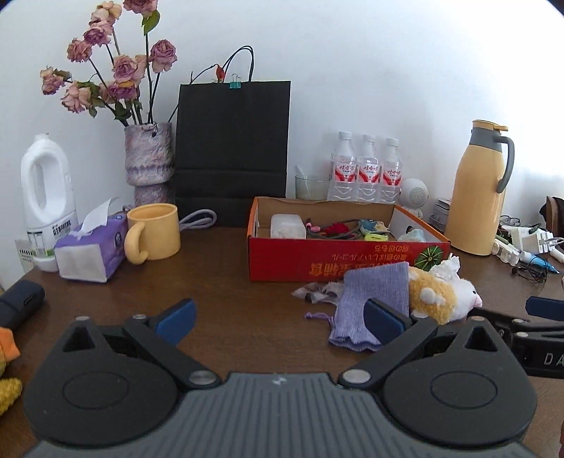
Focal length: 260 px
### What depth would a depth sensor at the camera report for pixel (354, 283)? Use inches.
It's about 14.0 inches away.

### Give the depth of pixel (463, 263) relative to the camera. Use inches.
Estimated at 18.0 inches.

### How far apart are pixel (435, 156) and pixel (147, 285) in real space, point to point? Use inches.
Looks like 29.9 inches.

